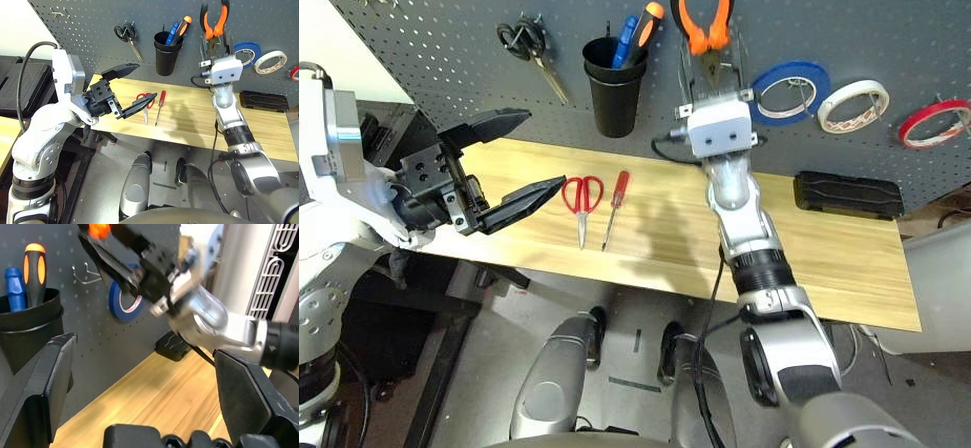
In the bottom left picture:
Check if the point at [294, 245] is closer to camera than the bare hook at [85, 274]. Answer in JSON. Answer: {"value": false}
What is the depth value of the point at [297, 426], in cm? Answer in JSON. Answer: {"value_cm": 7.7}
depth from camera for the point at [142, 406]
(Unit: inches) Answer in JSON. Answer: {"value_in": 21.5}
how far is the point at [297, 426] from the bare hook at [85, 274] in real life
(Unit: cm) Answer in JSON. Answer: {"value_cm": 37.9}
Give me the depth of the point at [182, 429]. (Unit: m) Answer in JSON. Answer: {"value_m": 0.496}
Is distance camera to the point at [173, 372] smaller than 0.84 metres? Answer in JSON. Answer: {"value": true}
